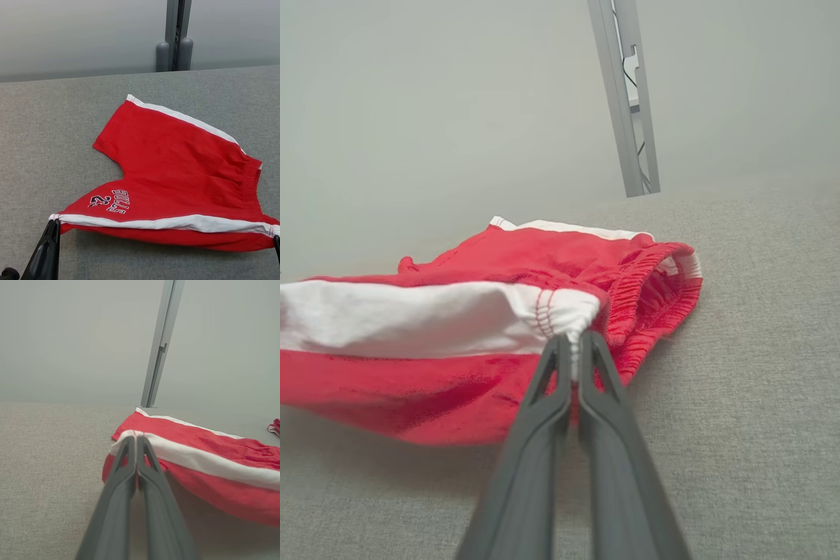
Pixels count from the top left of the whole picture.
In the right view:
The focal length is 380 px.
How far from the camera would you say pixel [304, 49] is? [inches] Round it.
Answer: 30 in
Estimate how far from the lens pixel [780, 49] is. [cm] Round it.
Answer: 62 cm
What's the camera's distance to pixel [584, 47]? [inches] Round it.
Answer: 27 in
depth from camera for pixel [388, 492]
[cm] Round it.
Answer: 21 cm
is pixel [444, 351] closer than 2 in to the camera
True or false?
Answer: False
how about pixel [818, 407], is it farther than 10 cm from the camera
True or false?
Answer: True
